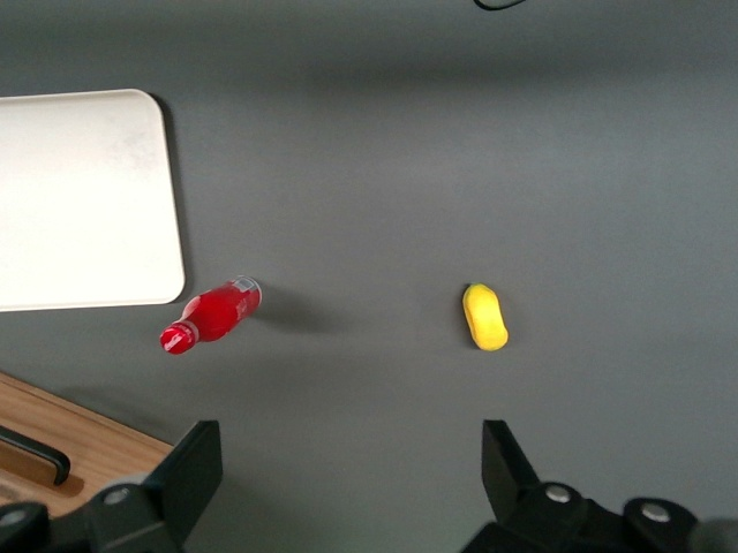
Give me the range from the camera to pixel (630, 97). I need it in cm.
around 53.5 centimetres

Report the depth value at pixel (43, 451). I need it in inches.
around 19.7 inches

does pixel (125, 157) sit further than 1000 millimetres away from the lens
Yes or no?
no

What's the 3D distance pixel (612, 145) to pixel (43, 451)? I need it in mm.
around 763 millimetres

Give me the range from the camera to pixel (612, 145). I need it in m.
around 0.545 metres

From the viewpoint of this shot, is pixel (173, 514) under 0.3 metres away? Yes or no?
yes

